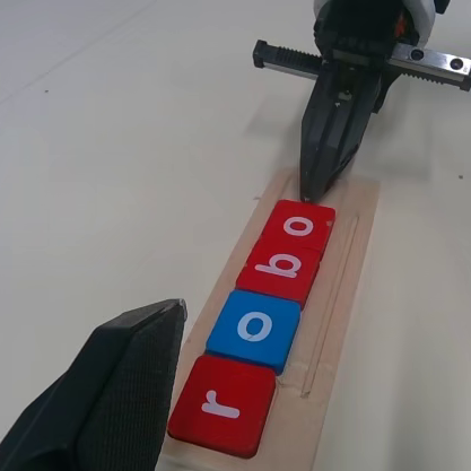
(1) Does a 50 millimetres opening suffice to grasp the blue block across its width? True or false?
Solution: true
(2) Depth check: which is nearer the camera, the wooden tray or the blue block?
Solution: The wooden tray sits closer.
